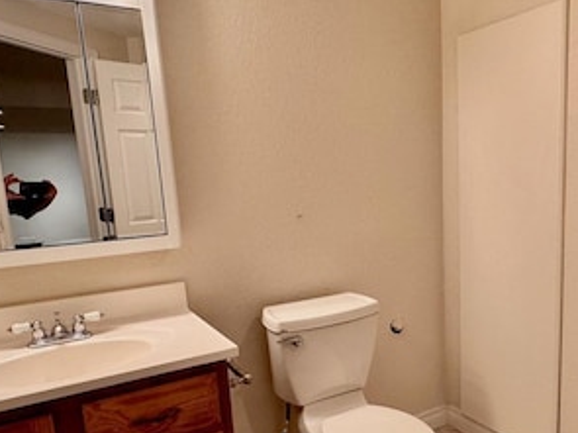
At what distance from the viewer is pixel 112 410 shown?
1.31m

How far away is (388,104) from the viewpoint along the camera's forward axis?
221cm

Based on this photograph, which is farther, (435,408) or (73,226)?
(435,408)

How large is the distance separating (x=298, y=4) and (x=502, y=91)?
85 centimetres

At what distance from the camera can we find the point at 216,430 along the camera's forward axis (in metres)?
1.42

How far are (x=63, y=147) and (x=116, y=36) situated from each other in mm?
383

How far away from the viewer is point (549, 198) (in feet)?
5.95

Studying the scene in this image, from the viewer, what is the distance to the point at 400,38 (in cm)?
223

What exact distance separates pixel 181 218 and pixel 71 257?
36 centimetres

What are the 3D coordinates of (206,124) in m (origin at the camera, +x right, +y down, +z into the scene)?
(-0.26, -0.31, 1.91)

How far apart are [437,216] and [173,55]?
1.29 m

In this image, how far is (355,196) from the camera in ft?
7.10

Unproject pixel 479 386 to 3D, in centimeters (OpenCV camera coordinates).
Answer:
(89, 80, 223)

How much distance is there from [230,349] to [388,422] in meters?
0.67

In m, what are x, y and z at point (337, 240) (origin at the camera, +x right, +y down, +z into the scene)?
(0.22, 0.11, 2.14)

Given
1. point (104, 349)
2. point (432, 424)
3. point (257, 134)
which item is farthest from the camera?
point (432, 424)

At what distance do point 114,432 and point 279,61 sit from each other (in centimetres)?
136

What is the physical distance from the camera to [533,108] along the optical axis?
73.4 inches

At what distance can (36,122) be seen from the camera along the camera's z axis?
170cm

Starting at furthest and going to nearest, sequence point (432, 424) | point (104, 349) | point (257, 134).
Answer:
point (432, 424)
point (257, 134)
point (104, 349)

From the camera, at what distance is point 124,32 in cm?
178

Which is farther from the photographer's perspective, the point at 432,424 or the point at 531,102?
the point at 432,424
